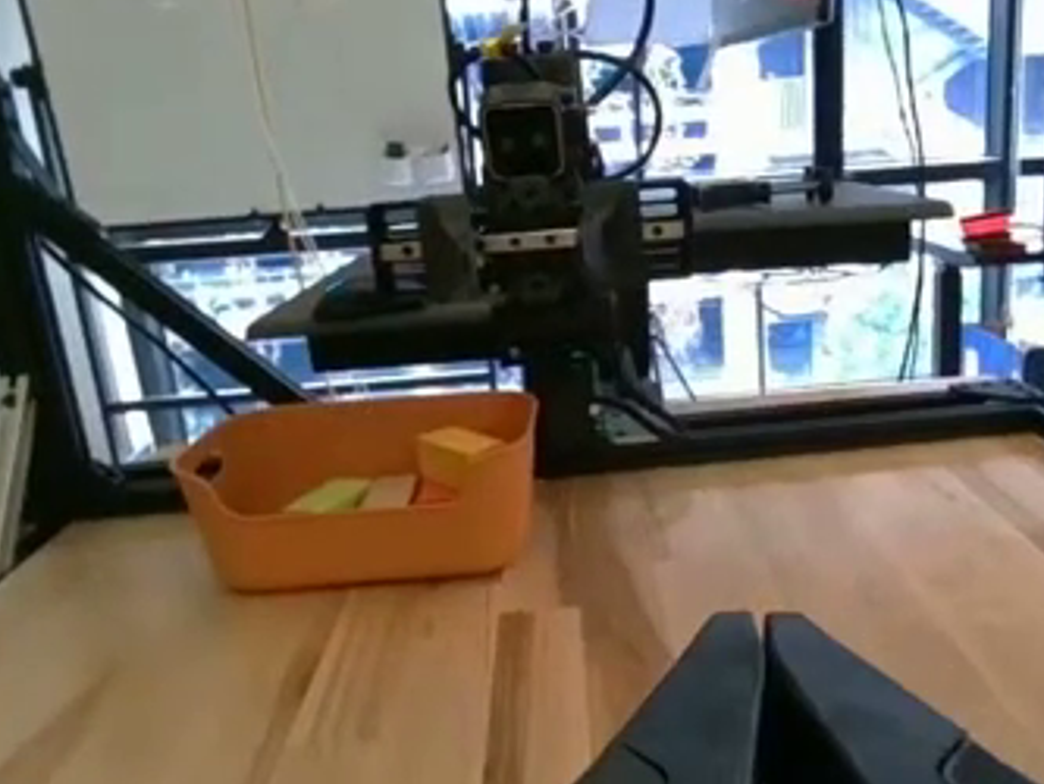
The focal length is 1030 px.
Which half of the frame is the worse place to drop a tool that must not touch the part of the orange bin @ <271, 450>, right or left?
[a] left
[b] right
[a]
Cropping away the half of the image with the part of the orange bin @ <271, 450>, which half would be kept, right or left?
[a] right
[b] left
[a]
